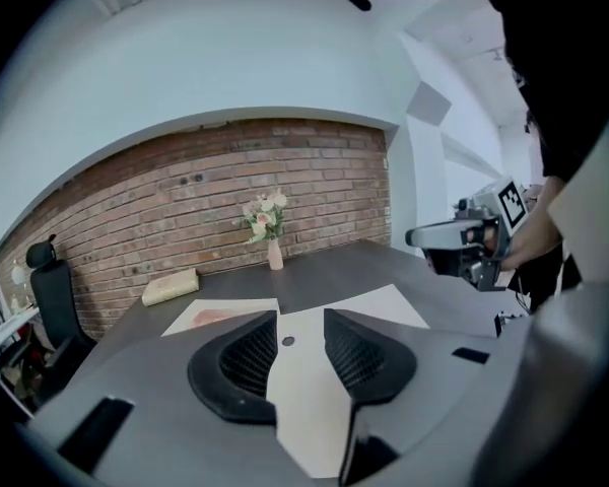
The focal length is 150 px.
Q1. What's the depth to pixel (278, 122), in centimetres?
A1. It's 61.6 centimetres away.

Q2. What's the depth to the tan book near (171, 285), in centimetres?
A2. It's 47.1 centimetres away.

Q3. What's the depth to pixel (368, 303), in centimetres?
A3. It's 32.8 centimetres away.

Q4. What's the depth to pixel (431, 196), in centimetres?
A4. It's 77.6 centimetres away.

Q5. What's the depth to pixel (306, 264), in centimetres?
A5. It's 66.5 centimetres away.

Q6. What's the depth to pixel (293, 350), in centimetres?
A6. It's 26.2 centimetres away.

